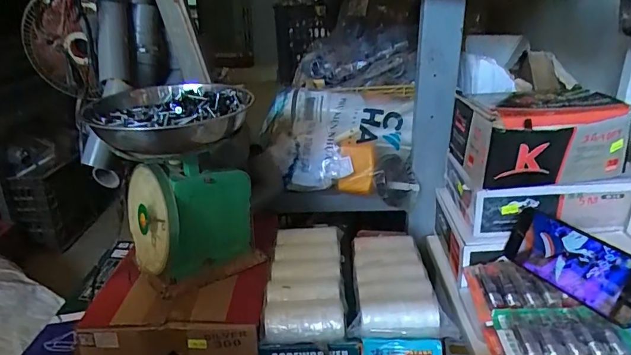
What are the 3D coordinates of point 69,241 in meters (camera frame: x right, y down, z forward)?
(-0.821, 0.215, 1.520)

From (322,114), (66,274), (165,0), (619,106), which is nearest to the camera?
(619,106)

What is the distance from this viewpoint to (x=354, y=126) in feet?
2.521

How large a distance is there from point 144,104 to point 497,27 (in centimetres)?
80.0

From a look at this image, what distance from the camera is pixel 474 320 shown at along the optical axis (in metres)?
0.604

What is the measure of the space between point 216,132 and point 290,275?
21.1 centimetres

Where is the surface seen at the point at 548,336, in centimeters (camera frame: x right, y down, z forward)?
(25.4, 17.4, 49.7)

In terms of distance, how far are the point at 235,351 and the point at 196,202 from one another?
0.186 meters

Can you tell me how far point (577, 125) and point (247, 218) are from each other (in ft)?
1.400

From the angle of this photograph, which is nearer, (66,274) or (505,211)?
(505,211)

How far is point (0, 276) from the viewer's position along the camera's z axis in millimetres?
1133

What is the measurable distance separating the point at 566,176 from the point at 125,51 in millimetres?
633

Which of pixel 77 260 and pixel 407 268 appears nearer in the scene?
pixel 407 268

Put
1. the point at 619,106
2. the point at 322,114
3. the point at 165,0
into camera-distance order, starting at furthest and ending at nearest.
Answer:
the point at 322,114, the point at 165,0, the point at 619,106

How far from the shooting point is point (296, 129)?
0.817 m

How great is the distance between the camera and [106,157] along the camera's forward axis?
636 millimetres

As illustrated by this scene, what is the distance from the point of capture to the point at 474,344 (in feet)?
1.941

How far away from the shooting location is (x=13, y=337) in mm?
1043

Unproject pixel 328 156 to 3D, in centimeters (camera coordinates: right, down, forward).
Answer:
(2.2, -3.5, 75.2)

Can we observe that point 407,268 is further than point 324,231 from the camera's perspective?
No

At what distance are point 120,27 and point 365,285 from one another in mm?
511

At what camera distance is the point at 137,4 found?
0.698 meters

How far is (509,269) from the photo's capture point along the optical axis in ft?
2.011
